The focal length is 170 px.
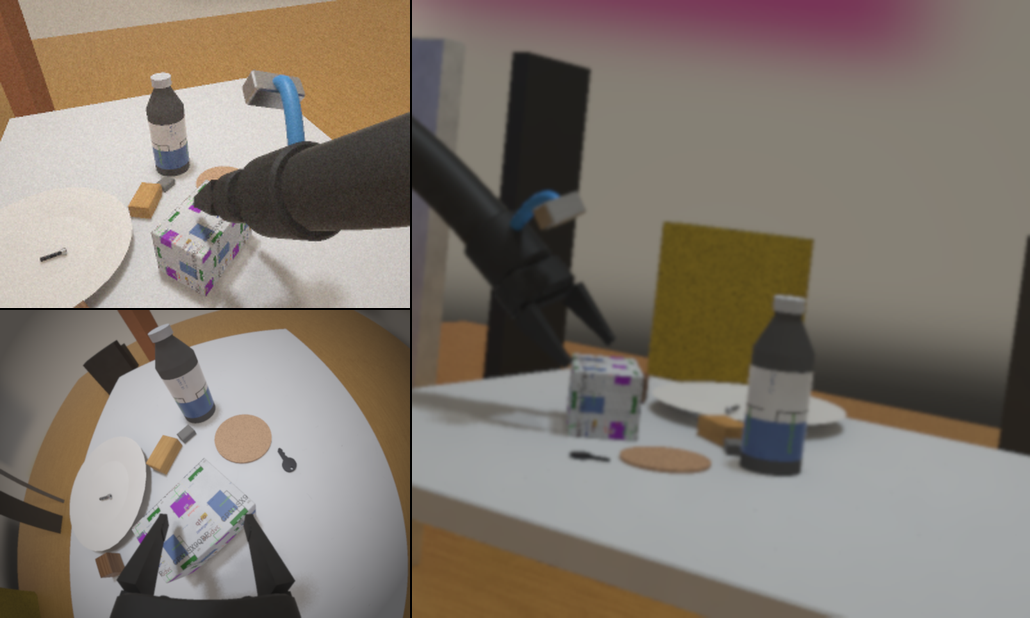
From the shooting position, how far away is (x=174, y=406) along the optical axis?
1.077 feet

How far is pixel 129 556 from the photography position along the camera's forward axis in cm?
21.5

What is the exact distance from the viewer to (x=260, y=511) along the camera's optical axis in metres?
0.193

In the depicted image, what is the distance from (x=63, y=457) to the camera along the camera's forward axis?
6.209 feet

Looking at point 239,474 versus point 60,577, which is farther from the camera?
point 60,577

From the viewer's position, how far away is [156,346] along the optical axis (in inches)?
6.74

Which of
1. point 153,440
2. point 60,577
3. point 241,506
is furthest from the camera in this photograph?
point 60,577

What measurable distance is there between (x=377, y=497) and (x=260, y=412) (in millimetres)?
230

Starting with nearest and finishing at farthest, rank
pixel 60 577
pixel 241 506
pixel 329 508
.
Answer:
1. pixel 241 506
2. pixel 329 508
3. pixel 60 577

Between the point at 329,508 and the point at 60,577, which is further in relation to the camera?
the point at 60,577

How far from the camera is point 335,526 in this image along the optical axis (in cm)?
15.2

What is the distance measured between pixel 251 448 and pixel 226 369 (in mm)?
221

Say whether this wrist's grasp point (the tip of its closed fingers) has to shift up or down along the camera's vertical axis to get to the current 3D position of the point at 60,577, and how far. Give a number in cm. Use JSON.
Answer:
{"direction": "down", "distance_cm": 120.9}

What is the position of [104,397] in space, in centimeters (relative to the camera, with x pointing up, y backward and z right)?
(105.8, -219.1, -160.0)

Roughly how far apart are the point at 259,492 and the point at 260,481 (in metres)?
0.015

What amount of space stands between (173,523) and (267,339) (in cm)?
51.1

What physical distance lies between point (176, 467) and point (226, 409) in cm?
13.2

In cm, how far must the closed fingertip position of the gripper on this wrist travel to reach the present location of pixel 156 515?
5.9

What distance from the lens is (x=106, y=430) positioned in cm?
37.8

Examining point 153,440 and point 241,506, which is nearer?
point 241,506

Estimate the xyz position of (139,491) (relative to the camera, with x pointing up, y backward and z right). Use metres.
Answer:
(-0.042, -0.241, -0.101)

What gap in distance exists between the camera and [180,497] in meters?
0.160

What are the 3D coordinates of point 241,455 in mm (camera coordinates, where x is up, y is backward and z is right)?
(12, -230, 52)

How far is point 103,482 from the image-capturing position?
0.963 ft

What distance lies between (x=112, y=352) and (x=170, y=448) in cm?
182.7

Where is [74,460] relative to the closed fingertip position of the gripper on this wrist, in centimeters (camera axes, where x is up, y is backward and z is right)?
(8.3, -158.5, -169.6)

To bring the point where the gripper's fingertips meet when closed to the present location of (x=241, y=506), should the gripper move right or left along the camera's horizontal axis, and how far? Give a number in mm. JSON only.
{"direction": "right", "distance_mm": 30}
